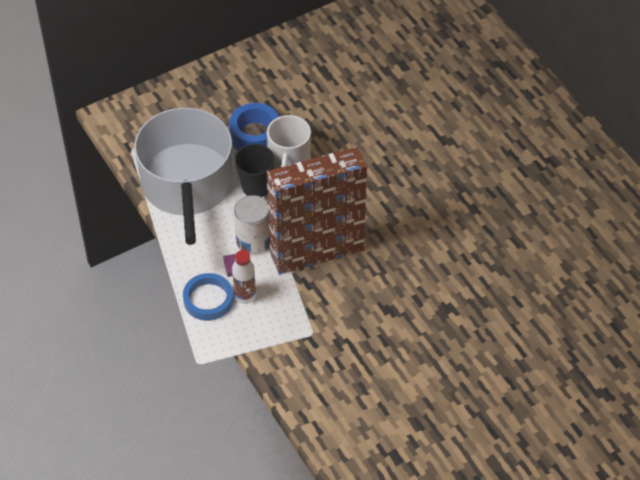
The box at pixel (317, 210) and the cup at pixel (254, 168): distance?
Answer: 0.30 meters
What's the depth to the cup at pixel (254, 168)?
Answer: 3.36 meters
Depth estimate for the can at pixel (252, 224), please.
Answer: 3.17 meters
